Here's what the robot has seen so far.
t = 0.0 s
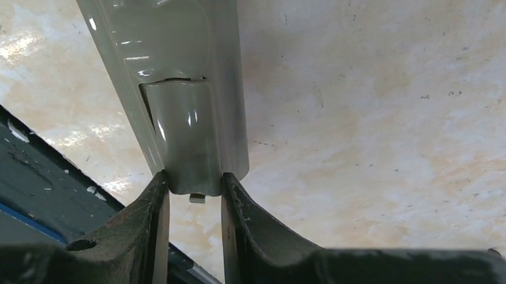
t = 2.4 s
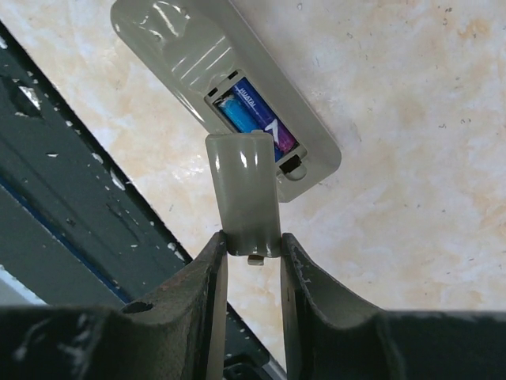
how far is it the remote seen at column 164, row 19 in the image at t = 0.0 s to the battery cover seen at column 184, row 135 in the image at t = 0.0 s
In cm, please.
4.6 cm
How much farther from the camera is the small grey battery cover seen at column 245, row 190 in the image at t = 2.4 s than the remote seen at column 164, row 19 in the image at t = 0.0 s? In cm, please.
2.6 cm
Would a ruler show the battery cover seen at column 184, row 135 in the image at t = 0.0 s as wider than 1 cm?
Yes
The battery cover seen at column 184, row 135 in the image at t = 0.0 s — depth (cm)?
12.9 cm
